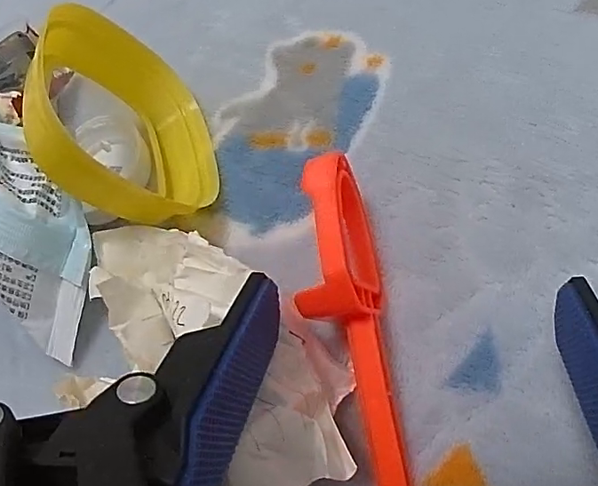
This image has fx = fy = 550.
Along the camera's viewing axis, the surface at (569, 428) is 0.12 m out.
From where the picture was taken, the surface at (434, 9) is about 0.19 m away.
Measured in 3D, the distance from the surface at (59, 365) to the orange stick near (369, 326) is 0.11 m.
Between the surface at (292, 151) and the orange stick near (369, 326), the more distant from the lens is the surface at (292, 151).
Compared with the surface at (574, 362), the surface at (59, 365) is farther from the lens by 0.06 m.
